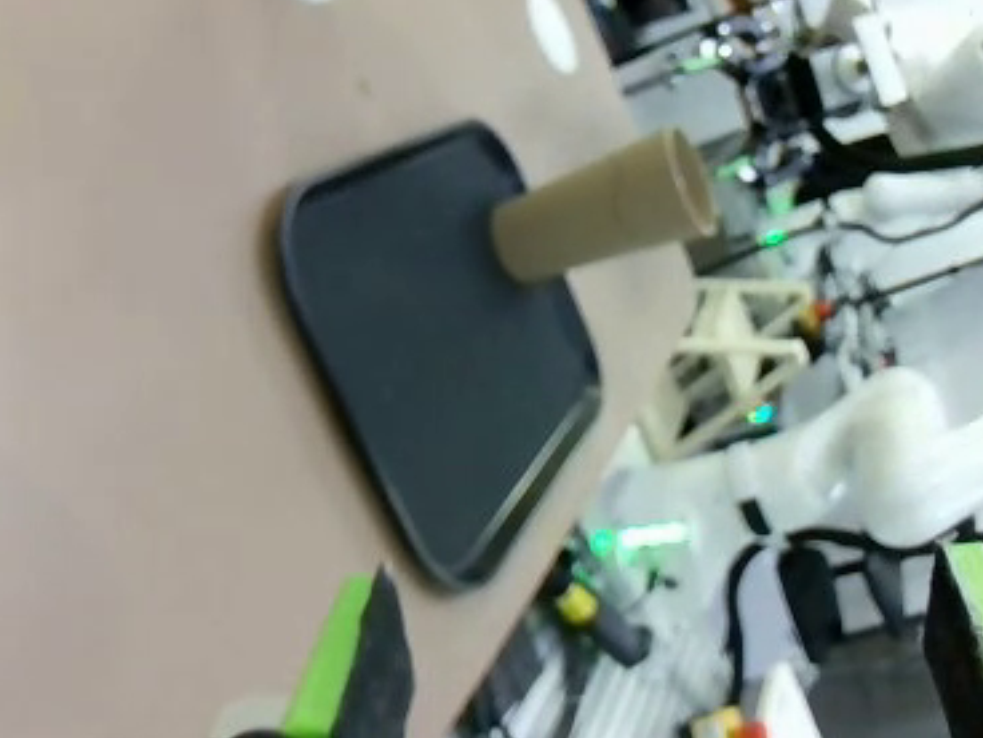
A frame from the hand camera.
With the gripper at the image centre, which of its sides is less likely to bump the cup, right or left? left
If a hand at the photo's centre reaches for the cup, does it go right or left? right
